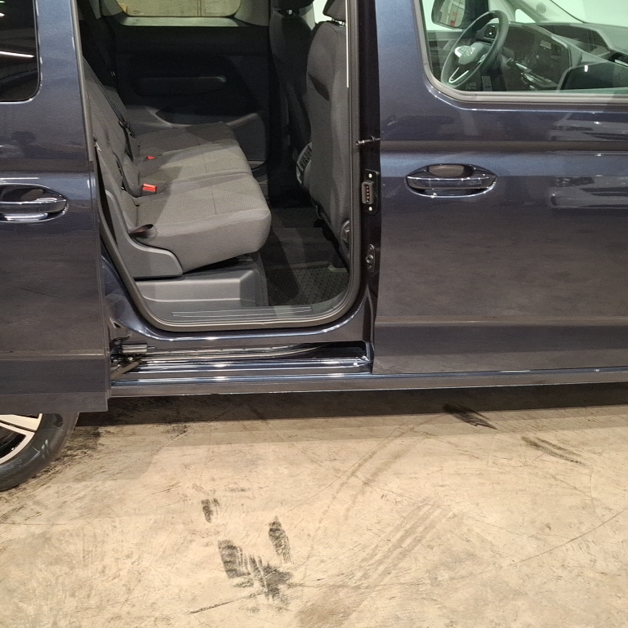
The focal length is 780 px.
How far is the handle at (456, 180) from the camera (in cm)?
204.7
